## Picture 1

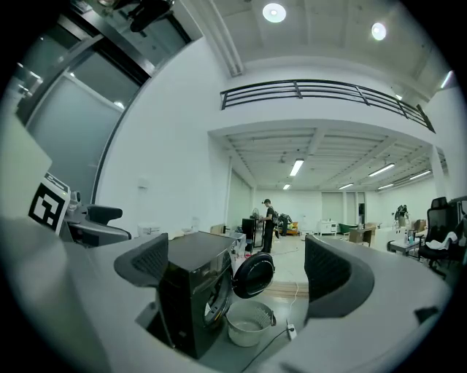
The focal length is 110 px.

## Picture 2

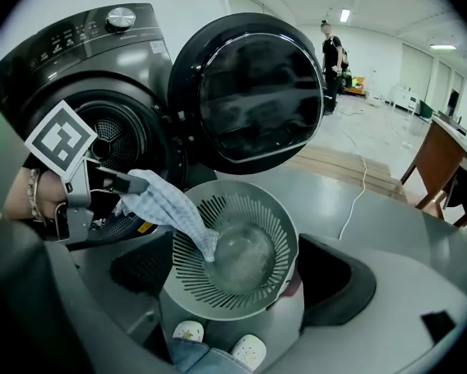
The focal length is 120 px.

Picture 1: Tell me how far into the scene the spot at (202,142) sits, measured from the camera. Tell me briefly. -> 5.7ft.
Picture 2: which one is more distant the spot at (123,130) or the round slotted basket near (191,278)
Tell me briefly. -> It's the spot at (123,130).
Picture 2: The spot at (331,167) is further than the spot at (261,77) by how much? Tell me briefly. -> The gap is 1.9ft.
